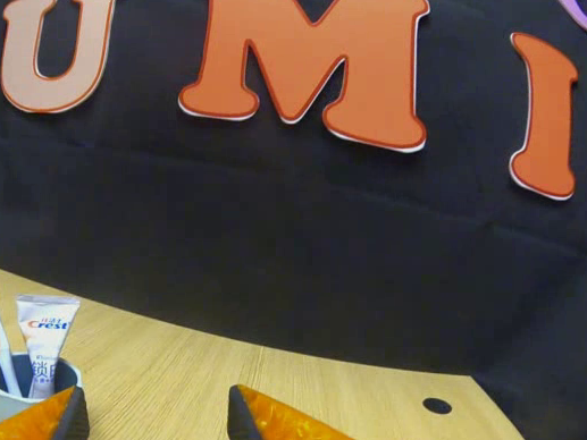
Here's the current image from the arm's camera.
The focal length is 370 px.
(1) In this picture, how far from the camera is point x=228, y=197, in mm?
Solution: About 497 mm.
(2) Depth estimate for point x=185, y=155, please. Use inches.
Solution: About 19.4 in.
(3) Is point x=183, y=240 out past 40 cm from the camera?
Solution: Yep.
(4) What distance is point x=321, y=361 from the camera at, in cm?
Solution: About 53.4 cm.
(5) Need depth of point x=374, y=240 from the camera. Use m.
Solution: About 0.480 m.
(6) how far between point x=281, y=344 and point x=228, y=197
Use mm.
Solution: About 264 mm.
